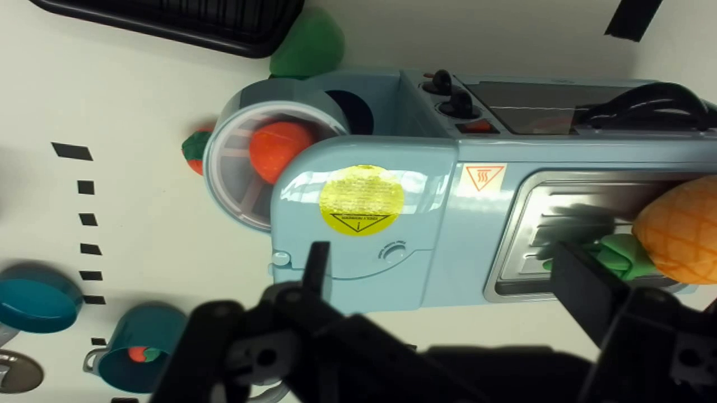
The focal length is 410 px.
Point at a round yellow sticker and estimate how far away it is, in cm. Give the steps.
Location: (362, 193)
Edges: (319, 200), (403, 200)
Apparent size = 403 - 319 = 84 px
Actual size ≈ 6.4 cm
Distance = focal length × actual size / apparent size = 410 × 6.4 / 84 = 31.2 cm
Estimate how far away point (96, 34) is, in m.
0.409
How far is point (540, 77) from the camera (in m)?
0.474
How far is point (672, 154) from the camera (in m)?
0.339
